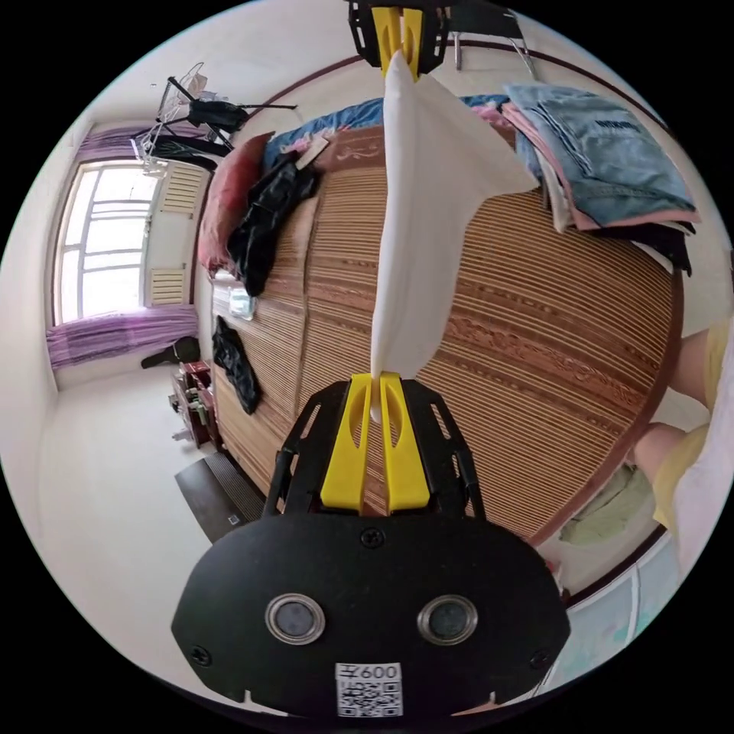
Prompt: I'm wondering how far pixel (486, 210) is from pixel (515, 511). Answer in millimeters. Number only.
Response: 697

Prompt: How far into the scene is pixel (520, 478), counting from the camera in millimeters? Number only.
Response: 391

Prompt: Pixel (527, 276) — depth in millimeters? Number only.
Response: 319

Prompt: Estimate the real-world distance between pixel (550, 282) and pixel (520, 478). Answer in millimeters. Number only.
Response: 424

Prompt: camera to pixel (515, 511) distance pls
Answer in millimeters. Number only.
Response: 409

